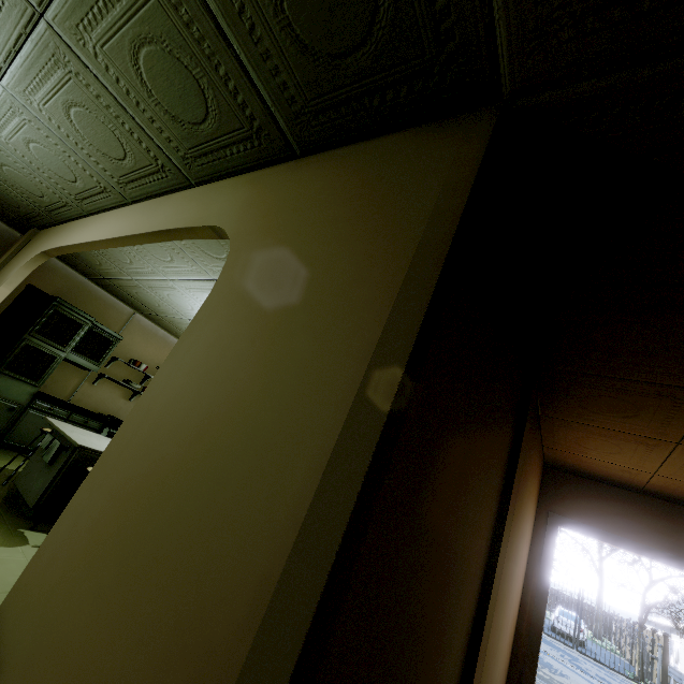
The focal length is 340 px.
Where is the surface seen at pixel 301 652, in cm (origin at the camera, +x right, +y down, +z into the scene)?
(-7, 56, 62)

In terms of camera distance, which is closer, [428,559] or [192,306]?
[428,559]

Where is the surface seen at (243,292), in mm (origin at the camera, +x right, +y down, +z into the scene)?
(-394, -197, 1366)

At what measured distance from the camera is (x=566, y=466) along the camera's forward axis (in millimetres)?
4427

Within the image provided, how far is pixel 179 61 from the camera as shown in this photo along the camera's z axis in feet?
5.28

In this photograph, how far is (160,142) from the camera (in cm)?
215

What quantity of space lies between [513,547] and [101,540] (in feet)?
10.4

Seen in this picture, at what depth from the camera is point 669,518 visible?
395cm

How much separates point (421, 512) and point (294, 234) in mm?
1122

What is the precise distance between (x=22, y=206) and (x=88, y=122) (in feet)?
9.50

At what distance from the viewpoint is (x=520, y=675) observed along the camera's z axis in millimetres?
3831

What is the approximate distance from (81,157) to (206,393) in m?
2.73

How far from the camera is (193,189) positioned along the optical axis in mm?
2410

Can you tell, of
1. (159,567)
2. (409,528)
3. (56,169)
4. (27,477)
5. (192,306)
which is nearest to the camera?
(159,567)

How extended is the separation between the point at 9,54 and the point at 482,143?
2766 millimetres

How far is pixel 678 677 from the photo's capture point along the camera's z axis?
20437mm

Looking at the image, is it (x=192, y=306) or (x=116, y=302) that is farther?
(x=116, y=302)

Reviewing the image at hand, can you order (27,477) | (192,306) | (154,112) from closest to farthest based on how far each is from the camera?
1. (154,112)
2. (27,477)
3. (192,306)

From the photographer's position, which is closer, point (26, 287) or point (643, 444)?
point (643, 444)

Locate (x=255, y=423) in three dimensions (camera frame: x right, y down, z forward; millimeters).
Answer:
(-244, 229, 962)

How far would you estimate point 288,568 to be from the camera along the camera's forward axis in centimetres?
71

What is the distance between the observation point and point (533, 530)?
4424 mm

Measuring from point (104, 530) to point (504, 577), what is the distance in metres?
2.89
